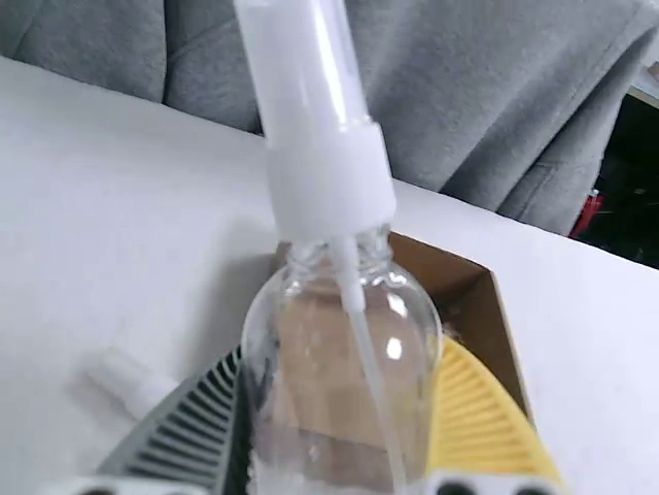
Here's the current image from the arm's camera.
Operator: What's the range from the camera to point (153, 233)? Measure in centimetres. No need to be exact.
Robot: 30 cm
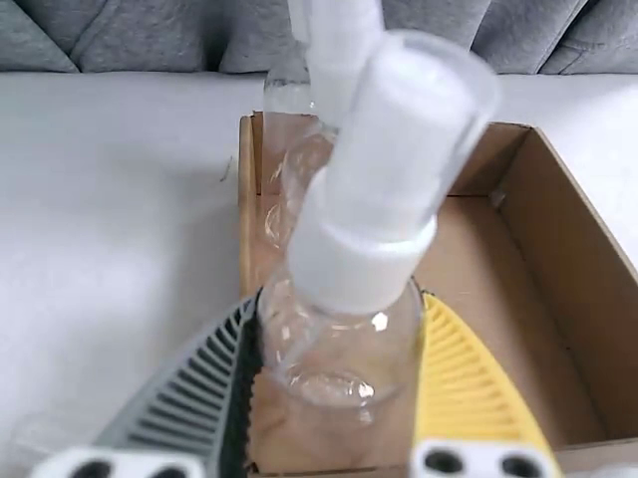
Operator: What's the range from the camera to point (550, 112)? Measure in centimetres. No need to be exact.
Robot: 38 cm
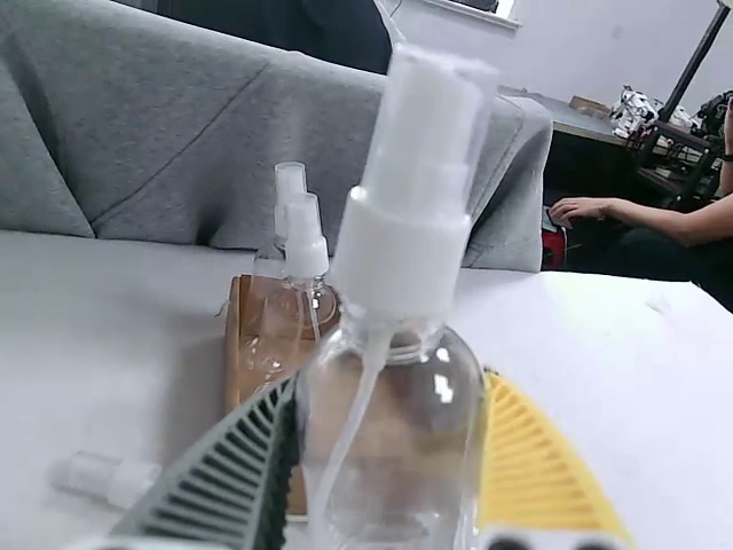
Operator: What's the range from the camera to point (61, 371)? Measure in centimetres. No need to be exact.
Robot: 32 cm
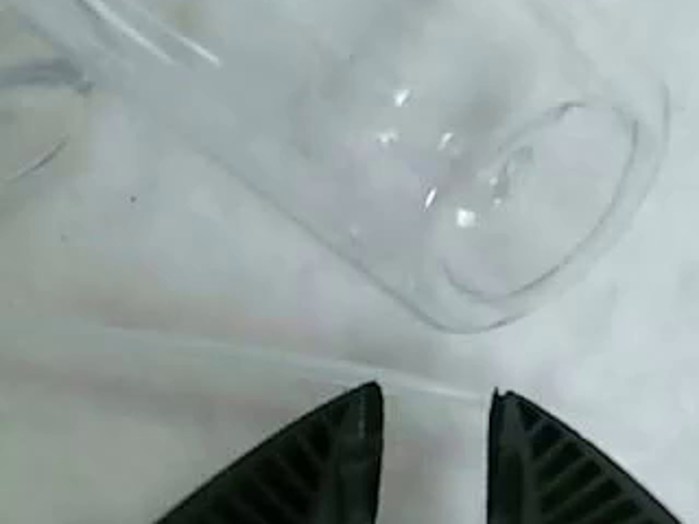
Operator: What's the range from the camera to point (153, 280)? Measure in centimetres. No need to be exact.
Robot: 15 cm
